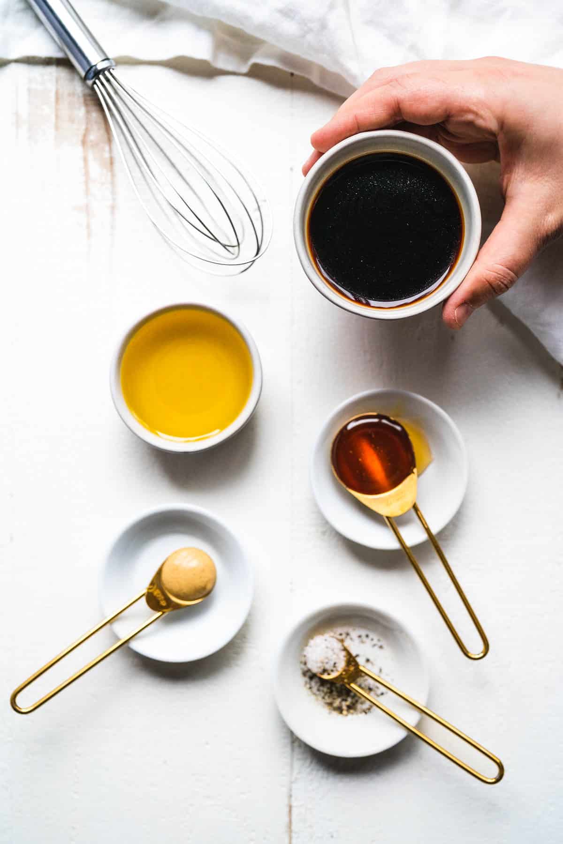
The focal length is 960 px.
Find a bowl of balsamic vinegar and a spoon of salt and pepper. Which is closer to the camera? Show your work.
Bowl of balsamic vinegar: pixel (386, 224), depth ≈ 41.9 cm
Spoon of salt and pepper: pixel (348, 674), depth ≈ 46.6 cm
Depths: 41.9 < 46.6
Closer: bowl of balsamic vinegar
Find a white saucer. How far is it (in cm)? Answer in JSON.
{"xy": [430, 481], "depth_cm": 47.5}
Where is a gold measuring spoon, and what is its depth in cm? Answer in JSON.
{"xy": [391, 492], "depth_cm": 46.4}
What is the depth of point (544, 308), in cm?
46.6
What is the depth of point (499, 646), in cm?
48.5
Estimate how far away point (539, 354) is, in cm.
48.6
